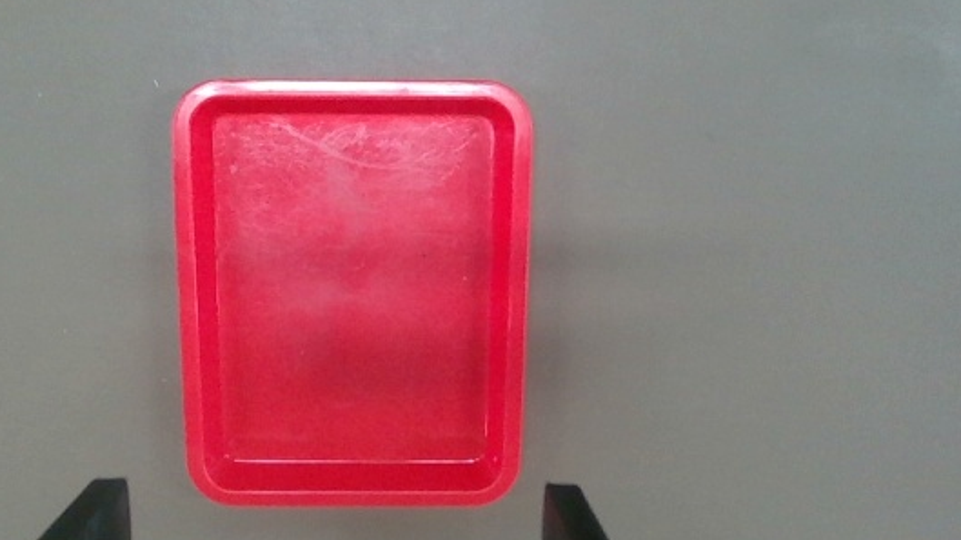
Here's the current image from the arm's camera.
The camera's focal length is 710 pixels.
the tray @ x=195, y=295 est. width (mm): 267
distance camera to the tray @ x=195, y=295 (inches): 21
